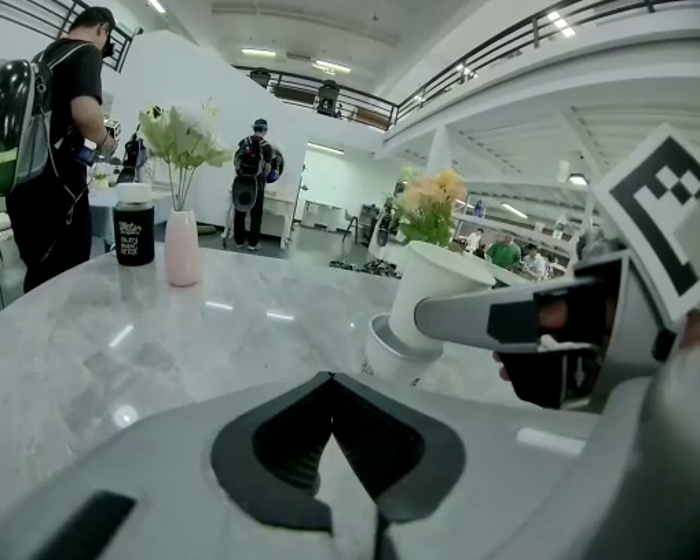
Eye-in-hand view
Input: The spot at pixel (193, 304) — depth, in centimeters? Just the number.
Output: 26.1
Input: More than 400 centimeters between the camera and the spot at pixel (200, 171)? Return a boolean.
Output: false
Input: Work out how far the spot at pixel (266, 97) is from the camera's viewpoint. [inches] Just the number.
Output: 94.8
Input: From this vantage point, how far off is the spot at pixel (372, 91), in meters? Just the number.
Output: 4.104
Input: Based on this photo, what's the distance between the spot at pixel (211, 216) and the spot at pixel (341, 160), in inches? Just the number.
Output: 126.6
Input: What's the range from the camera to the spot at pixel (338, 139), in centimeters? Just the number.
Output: 397.9
